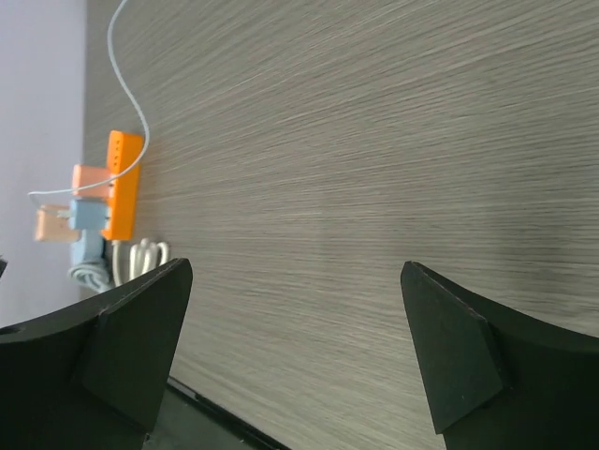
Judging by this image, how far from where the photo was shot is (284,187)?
0.318m

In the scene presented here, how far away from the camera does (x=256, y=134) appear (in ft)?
1.137

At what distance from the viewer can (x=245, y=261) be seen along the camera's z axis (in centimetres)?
35.5

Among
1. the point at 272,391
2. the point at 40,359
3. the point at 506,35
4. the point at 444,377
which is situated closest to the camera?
the point at 40,359

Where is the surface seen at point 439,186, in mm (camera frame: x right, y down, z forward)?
(85, -23, 223)

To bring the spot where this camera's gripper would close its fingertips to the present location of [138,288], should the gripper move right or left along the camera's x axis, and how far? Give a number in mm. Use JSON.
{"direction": "left", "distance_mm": 45}

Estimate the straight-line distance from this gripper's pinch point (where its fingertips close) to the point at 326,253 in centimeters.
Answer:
13.7

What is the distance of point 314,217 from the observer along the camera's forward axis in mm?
294

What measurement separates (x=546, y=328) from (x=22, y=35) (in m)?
0.943

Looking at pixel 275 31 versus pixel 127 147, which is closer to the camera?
pixel 275 31

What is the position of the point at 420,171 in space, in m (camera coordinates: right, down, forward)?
(0.076, -0.034, 0.232)

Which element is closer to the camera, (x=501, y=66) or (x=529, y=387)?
(x=529, y=387)

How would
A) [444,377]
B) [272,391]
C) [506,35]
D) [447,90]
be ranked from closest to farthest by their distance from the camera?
1. [444,377]
2. [506,35]
3. [447,90]
4. [272,391]

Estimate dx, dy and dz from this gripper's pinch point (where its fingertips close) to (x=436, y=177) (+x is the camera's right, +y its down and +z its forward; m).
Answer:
(0.086, -0.047, 0.075)

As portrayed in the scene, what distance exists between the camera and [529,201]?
18.9cm

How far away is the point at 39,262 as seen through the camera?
729 millimetres

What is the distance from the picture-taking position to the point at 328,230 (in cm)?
28.3

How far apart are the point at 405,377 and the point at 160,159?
0.403m

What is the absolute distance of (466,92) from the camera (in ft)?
0.697

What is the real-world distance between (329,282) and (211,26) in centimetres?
31.6

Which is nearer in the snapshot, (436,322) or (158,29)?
(436,322)

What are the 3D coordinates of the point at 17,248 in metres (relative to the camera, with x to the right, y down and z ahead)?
(-0.550, 0.047, 0.703)

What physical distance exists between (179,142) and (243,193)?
151mm

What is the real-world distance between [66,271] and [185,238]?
48.9 cm

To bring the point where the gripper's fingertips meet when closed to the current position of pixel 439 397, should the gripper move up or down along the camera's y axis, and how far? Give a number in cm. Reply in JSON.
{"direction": "down", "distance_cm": 3.3}

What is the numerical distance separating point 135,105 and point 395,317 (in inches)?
19.39

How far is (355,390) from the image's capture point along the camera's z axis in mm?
263
